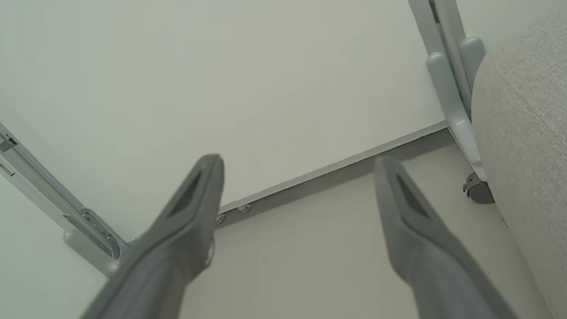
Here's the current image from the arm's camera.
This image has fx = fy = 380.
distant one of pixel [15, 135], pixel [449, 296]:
pixel [15, 135]
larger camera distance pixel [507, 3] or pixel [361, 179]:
pixel [361, 179]
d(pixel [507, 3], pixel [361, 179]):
49 cm
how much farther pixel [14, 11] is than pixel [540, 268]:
41 cm
